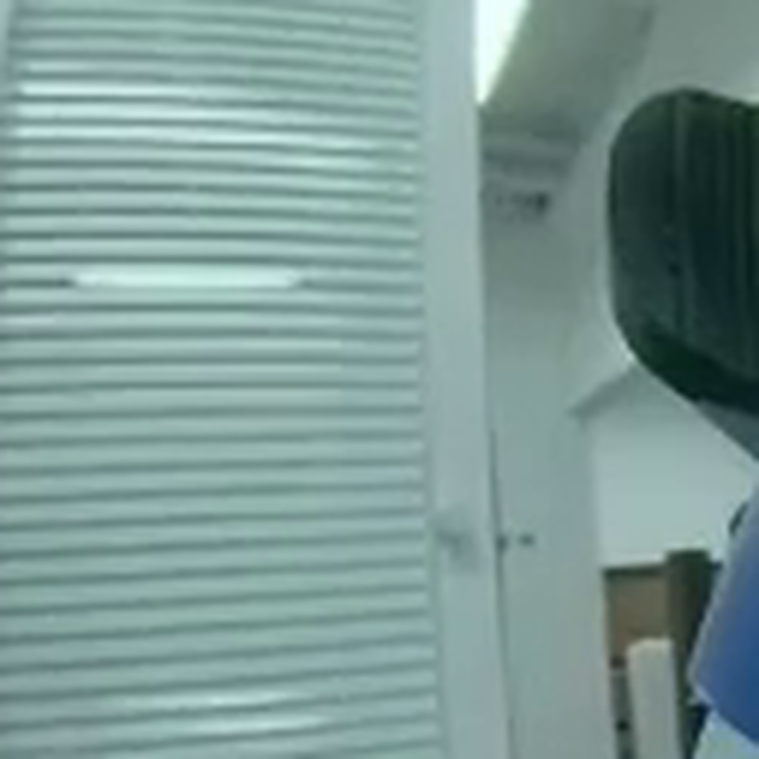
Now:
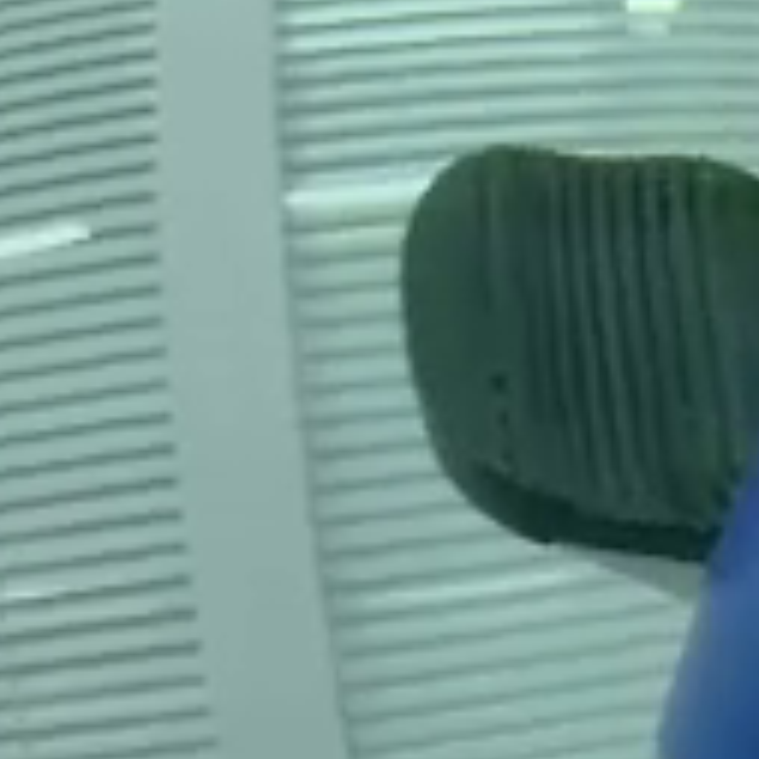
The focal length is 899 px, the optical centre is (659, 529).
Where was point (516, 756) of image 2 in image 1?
out of view
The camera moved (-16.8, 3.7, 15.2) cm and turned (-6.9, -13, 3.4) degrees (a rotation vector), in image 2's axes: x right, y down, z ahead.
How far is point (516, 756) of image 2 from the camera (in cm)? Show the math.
In image 1: out of view, so can't triangulate
Depth ~ 62.7 cm
